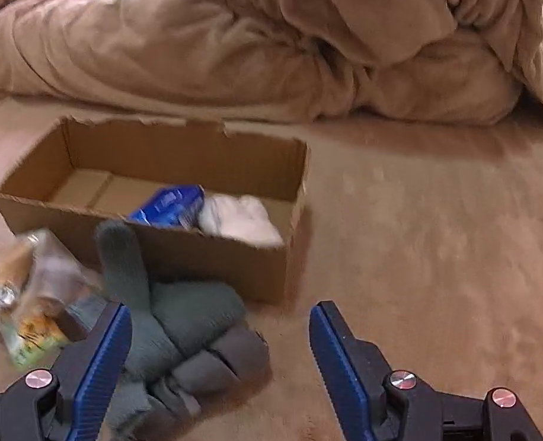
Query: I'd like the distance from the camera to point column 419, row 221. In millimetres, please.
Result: 331 mm.
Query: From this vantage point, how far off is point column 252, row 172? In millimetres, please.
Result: 329 mm.
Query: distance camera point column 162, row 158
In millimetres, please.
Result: 337 mm.
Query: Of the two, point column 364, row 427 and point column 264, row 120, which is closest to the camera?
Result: Point column 364, row 427.
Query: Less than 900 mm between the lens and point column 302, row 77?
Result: Yep.
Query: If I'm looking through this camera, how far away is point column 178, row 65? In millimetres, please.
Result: 439 mm.
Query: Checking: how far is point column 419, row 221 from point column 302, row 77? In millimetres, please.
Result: 250 mm.
